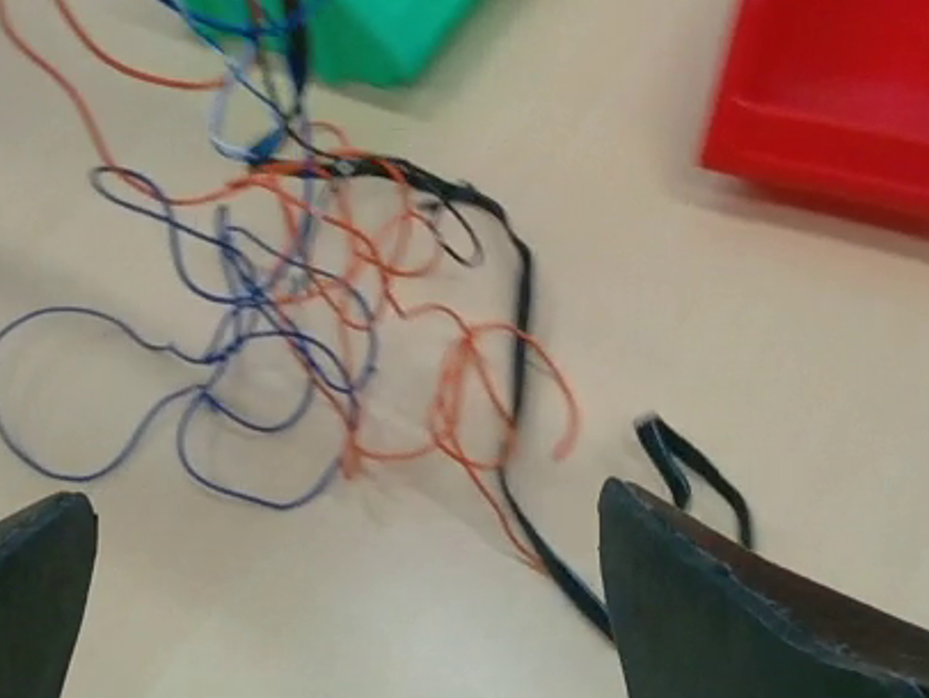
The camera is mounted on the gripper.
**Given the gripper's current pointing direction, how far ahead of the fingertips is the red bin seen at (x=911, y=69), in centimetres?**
Ignoring sideways offset, the red bin seen at (x=911, y=69) is ahead of the fingertips along the approach axis by 28.4cm.

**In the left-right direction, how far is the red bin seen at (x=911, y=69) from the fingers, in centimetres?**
The sideways correction needed to align the end effector with the red bin seen at (x=911, y=69) is 24.6cm right.

